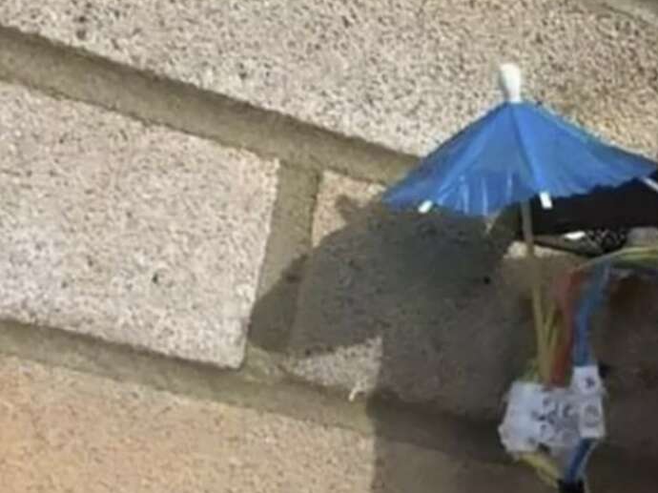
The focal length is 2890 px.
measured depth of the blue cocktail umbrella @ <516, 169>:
0.877 m
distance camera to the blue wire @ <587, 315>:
0.950 m
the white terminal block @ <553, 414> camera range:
0.924 m
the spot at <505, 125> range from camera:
0.893 m
